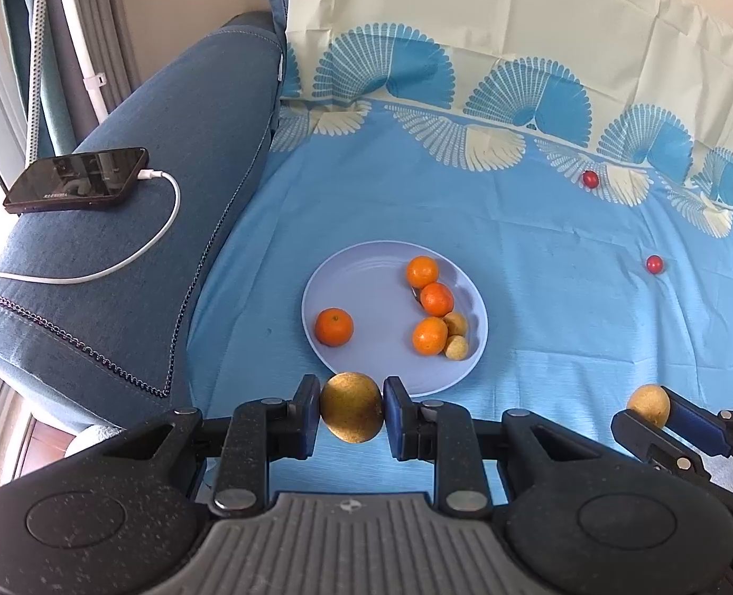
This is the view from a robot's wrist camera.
The camera depth at the blue sheet seen at (550, 275) is 482 millimetres.
Looking through the camera, the pale blue plate seen at (323, 283) is about 423 millimetres away.
Measured from the camera, the closer of the surface at (600, 267) and the surface at (525, 72) is the surface at (600, 267).
The estimated depth of the surface at (331, 274) from the camera is 432 millimetres.
The surface at (314, 329) is at a depth of 383 millimetres.
The surface at (549, 323) lies at roughly 437 millimetres from the camera.
From the lens, the surface at (541, 138) is about 669 millimetres away.
In this image, the depth of the surface at (320, 173) is roughly 551 millimetres.
